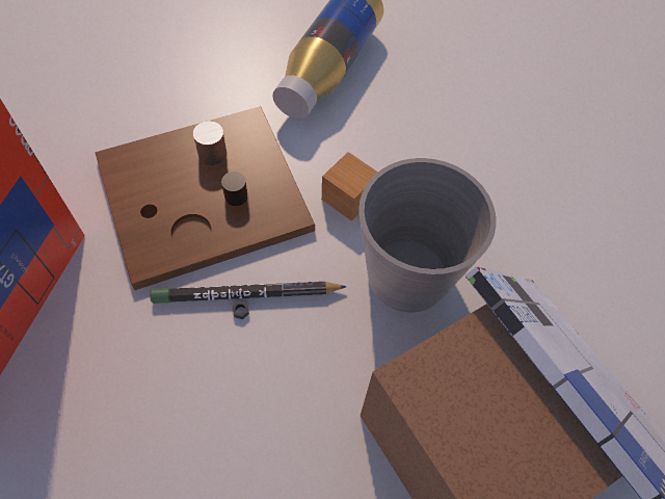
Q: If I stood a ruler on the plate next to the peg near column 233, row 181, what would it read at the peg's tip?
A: 1.8 centimeters
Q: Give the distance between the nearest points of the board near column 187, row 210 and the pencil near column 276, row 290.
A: 0.6 centimeters
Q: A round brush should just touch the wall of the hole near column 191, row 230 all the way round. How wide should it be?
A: 2.7 centimeters
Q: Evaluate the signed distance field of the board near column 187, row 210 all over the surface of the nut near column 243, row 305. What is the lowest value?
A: 3.3 centimeters
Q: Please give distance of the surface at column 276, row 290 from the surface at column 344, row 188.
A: 8.1 centimeters
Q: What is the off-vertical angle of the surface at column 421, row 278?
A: 7 deg
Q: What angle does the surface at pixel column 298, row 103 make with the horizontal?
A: 89 deg
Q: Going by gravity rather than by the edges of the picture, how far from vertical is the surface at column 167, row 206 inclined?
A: 90 deg
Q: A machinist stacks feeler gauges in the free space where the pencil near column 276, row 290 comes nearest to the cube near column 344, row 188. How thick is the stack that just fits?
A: 5.2 centimeters
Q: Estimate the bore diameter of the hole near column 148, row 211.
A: 1.1 centimeters
